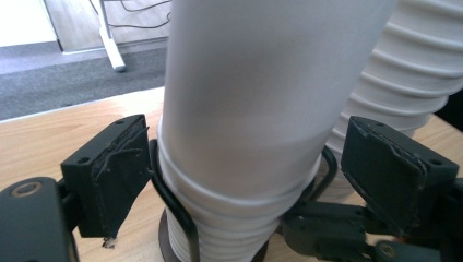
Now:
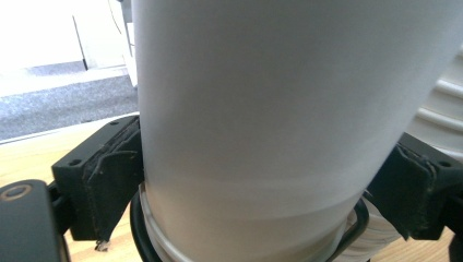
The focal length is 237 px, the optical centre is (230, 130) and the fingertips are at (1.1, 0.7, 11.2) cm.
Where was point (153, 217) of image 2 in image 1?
[172, 160]
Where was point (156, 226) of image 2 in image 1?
[176, 167]
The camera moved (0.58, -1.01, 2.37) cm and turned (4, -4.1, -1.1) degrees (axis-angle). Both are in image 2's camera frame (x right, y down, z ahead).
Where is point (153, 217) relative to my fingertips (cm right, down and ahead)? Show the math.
Same point in image 1: (172, 160)
Lens distortion: small
Corrected for the turn = (172, 160) rotated by (-4, 4.1, 1.1) degrees = (188, 175)
Parallax in y = 175 - 217 = -42 px
Pixels from centre = 175 - 130 = 45 px
Depth = (focal length * move down - pixels from centre * move ahead) / parallax = (237 * (-1.01) - 45 * 2.37) / (-42) = (-239.37 - 106.65) / (-42) = -346.02 / (-42) = 8.2 cm
Right of the camera = (x - centre x) * depth / focal length = (153 - 230) * 8.2 / 237 = -2.7 cm
Down from the camera = (y - centre y) * depth / focal length = (217 - 130) * 8.2 / 237 = 3.0 cm
Offset = (right, down, depth) - fingertips = (-2.7, 3.0, 8.2) - (1.1, 0.7, 11.2) = (-3.8, 2.3, -3.0) cm
Would closing now pinch that exact spot? maybe
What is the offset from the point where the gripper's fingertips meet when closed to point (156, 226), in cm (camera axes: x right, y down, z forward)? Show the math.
Same point in image 1: (176, 167)
Lens distortion: small
Corrected for the turn = (176, 167) rotated by (-4, 4.1, 1.1) degrees = (192, 183)
Parallax in y = 183 - 226 = -43 px
Pixels from centre = 183 - 130 = 53 px
Depth = (focal length * move down - pixels from centre * move ahead) / parallax = (237 * (-1.01) - 53 * 2.37) / (-43) = (-239.37 - 125.61) / (-43) = -364.98 / (-43) = 8.5 cm
Right of the camera = (x - centre x) * depth / focal length = (156 - 230) * 8.5 / 237 = -2.7 cm
Down from the camera = (y - centre y) * depth / focal length = (226 - 130) * 8.5 / 237 = 3.4 cm
Offset = (right, down, depth) - fingertips = (-2.7, 3.4, 8.5) - (1.1, 0.7, 11.2) = (-3.8, 2.7, -2.7) cm
Would closing now pinch that exact spot? maybe
